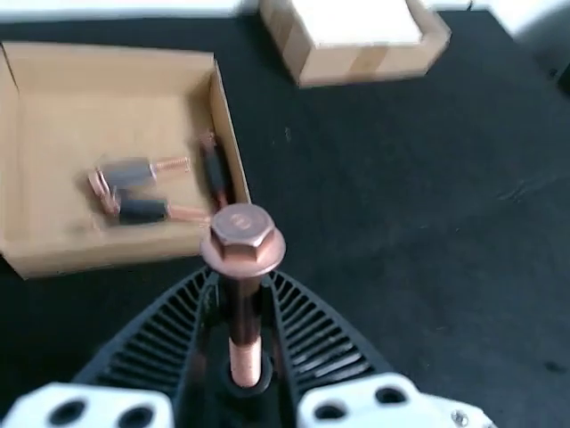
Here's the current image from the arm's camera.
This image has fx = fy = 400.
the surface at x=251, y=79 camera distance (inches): 16
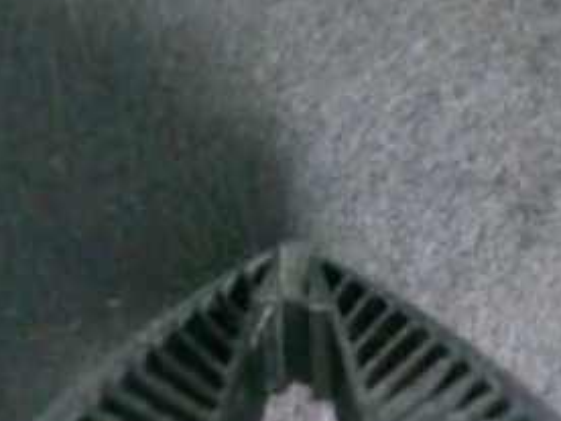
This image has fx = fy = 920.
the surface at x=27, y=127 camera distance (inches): 5
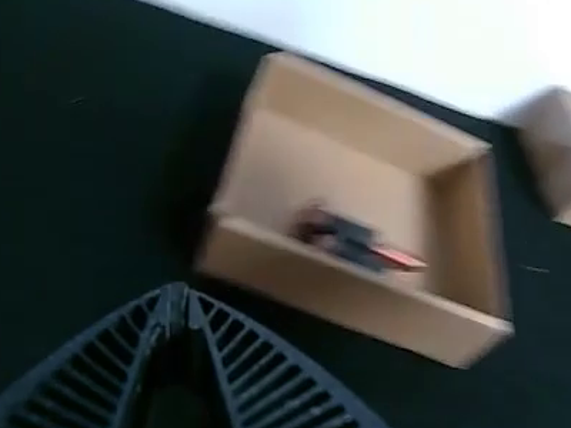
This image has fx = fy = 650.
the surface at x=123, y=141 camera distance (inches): 14
